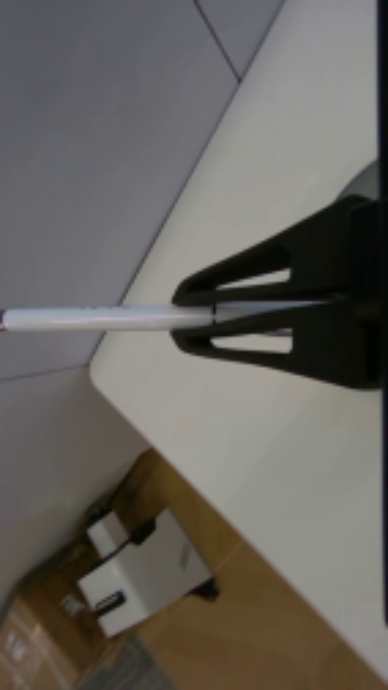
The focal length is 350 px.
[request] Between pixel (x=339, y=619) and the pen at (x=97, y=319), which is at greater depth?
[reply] Pixel (x=339, y=619) is farther.
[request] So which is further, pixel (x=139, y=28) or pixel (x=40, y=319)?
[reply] Pixel (x=139, y=28), I'd say.
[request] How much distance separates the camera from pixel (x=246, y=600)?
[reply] Roughly 131.1 cm from the viewpoint.
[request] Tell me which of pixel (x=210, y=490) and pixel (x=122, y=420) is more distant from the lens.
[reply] Pixel (x=122, y=420) is further away.
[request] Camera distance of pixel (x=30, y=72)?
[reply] Roughly 22.7 cm.
